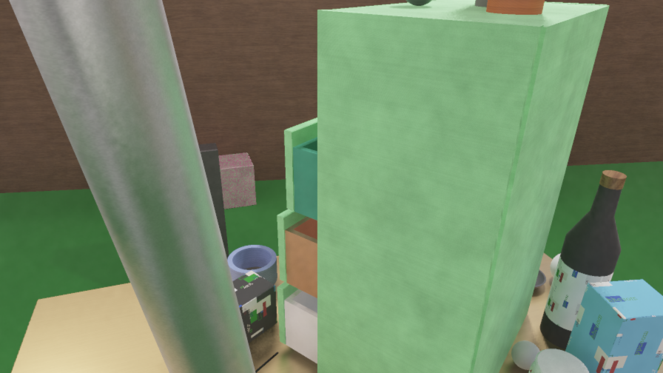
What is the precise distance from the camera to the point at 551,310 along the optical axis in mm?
734

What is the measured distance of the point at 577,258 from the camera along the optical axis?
67.1 centimetres

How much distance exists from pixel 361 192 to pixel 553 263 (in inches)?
22.95

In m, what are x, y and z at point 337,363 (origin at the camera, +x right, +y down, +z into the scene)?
(0.009, 0.245, 0.617)

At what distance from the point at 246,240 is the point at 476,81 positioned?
2.475m

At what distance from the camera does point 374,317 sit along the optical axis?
0.540 meters

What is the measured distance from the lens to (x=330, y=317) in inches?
23.29

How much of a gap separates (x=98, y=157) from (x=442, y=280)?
0.344 meters

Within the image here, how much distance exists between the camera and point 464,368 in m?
0.484

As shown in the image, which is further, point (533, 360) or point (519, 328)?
point (519, 328)

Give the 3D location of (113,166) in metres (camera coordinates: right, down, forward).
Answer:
(-0.121, -0.011, 0.247)

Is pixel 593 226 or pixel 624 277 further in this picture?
pixel 624 277

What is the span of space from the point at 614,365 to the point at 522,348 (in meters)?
0.155

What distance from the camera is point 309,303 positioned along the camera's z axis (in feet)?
2.384

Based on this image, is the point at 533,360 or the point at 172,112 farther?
the point at 533,360

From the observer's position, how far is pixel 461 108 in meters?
0.385

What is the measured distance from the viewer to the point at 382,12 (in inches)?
17.04

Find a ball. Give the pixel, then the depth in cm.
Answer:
[524, 354], 67.6 cm

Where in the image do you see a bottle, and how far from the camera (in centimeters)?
(584, 260), 66.4 centimeters
